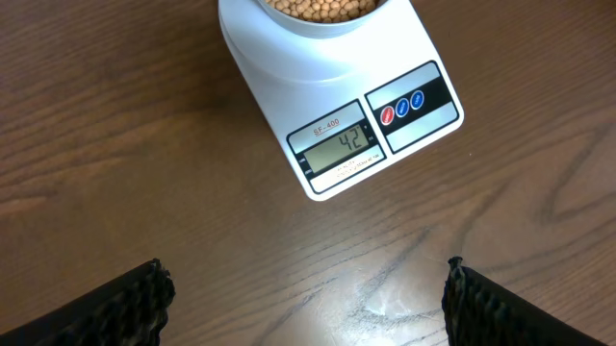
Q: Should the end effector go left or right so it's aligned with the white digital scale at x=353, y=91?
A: right
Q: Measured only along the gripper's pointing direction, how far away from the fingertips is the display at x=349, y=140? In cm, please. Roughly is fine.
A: 17 centimeters
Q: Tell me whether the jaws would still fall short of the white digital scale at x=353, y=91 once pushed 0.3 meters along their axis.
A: no
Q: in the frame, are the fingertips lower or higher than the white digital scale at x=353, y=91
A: lower
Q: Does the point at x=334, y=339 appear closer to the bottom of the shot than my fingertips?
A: yes
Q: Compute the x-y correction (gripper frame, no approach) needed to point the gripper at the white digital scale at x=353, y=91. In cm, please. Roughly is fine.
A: right by 4 centimeters, up by 2 centimeters
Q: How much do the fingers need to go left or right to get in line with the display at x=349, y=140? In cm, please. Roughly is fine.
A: right by 3 centimeters
